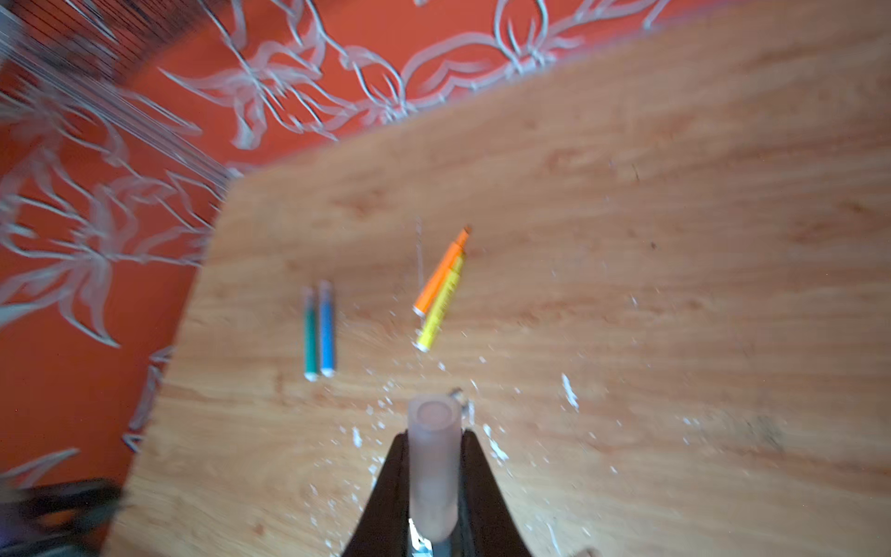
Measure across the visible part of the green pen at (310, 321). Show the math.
Physical size ~ 13.8 cm
Edges: (310, 287), (311, 381)
Size in the image = sqrt((311 - 310)**2 + (381 - 287)**2) = 94 px
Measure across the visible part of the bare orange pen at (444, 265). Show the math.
Physical size ~ 12.6 cm
Edges: (416, 314), (468, 226)
Size in the image = sqrt((468 - 416)**2 + (314 - 226)**2) = 102 px
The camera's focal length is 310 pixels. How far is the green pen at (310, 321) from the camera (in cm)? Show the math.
Distance = focal length * physical size / size in the image = 310 * 13.8 / 94 = 45.5 cm
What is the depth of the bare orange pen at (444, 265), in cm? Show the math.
Distance = focal length * physical size / size in the image = 310 * 12.6 / 102 = 38.3 cm
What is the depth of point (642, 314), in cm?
30.0
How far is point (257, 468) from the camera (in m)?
0.433
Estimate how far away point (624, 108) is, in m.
0.380
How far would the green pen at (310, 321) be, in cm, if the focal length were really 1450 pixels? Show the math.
Distance = focal length * physical size / size in the image = 1450 * 13.8 / 94 = 212.9 cm
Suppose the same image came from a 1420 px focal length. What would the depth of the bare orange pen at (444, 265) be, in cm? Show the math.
Distance = focal length * physical size / size in the image = 1420 * 12.6 / 102 = 175.4 cm
